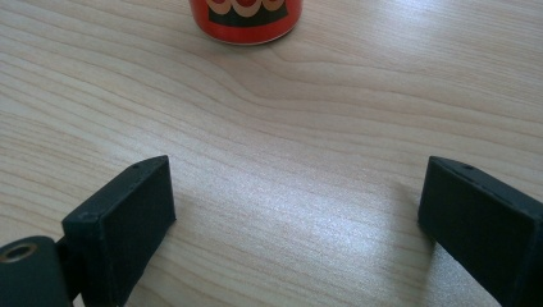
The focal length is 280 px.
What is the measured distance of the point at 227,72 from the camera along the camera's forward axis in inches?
5.19

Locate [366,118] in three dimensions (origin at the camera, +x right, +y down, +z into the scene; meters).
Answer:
(0.041, -0.015, 0.120)

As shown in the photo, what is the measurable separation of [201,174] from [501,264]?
9.2 centimetres

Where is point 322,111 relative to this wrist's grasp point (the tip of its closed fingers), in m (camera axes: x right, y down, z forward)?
(0.013, -0.025, 0.009)

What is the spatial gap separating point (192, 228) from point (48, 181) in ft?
0.200

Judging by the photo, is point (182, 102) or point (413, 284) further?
point (182, 102)

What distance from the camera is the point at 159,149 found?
113 mm

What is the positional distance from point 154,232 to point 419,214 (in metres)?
0.087

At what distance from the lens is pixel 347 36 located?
14.3 cm

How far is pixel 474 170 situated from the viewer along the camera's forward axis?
72mm

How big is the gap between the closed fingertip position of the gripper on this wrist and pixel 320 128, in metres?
0.021

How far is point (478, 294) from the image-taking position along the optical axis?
3.50 inches

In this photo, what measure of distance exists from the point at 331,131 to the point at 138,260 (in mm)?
83

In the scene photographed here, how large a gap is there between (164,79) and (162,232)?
77 millimetres

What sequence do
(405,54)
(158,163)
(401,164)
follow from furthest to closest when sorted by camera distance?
1. (405,54)
2. (401,164)
3. (158,163)

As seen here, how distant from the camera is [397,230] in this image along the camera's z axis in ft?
0.321

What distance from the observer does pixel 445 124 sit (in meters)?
0.118

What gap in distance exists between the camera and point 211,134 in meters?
0.116

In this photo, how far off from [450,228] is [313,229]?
42 millimetres

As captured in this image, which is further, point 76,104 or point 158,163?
point 76,104

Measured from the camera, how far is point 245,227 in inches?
3.89

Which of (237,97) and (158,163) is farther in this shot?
(237,97)

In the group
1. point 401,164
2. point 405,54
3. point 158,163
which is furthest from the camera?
point 405,54

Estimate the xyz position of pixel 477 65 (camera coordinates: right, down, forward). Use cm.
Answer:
(10.0, -4.2, 13.4)

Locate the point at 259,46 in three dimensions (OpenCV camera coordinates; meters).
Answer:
(-0.006, -0.053, 0.139)

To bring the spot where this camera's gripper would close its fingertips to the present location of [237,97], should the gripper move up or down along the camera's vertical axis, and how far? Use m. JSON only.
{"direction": "up", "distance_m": 0.031}

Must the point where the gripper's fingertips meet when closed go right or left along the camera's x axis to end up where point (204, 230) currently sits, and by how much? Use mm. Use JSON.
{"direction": "left", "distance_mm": 32}
